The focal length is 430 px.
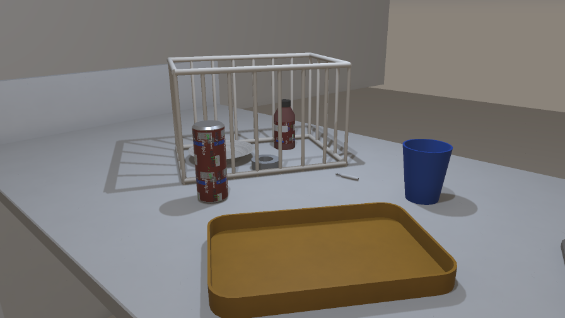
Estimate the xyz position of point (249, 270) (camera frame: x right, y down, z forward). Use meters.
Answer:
(-0.041, 0.138, 0.529)

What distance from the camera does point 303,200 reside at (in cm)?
73.1

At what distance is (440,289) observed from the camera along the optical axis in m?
0.482

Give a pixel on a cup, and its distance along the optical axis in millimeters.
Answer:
(425,169), 685 millimeters

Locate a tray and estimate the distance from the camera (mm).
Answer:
[321, 260], 550 mm

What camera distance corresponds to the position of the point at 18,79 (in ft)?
3.488

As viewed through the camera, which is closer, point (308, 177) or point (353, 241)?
point (353, 241)

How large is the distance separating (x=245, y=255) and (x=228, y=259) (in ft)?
0.076

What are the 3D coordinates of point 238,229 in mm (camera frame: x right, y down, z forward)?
(-65, 105, 628)

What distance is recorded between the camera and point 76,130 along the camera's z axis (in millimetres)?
1181

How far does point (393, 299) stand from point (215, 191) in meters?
0.350

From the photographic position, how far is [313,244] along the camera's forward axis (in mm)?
587

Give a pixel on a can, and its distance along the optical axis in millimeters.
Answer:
[210,161], 694 millimeters

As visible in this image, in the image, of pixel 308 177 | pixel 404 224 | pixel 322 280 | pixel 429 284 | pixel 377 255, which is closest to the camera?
pixel 429 284

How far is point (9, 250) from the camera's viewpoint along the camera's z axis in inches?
44.52

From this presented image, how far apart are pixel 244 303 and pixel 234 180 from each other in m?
0.399

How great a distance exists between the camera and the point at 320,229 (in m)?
0.628

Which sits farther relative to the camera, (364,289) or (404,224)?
(404,224)

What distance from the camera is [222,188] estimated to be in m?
0.720

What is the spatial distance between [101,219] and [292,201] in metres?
0.308
